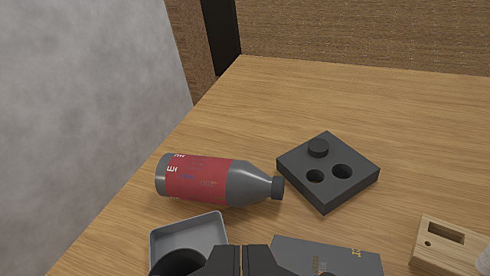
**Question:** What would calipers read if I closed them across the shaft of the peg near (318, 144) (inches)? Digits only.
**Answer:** 1.2

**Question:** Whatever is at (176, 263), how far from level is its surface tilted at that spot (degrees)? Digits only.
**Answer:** 88

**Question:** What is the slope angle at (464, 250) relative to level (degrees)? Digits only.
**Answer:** 0

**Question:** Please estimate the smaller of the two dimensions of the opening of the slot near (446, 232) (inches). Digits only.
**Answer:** 0.6

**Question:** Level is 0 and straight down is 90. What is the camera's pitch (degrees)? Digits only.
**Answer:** 41

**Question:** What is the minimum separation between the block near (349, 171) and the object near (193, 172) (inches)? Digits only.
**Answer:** 0.7

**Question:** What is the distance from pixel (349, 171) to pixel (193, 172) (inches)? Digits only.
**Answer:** 8.2

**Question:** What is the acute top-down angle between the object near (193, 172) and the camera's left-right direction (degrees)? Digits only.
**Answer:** 14

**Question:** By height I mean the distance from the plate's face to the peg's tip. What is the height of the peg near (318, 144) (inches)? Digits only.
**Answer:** 0.5

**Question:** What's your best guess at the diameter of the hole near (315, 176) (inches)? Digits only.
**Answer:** 0.9

